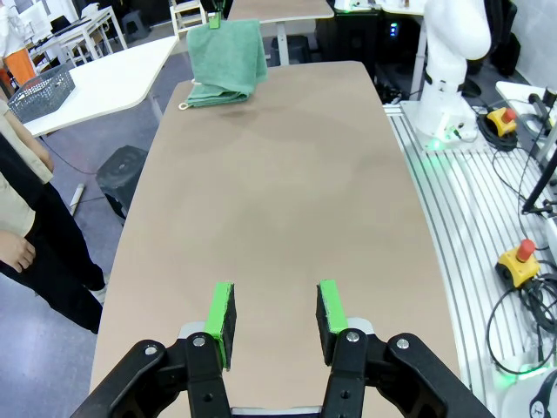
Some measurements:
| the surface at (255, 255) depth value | 21 inches. |
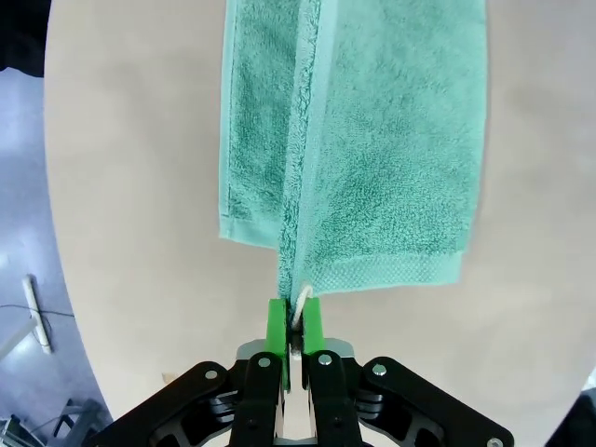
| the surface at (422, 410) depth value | 3 inches. |
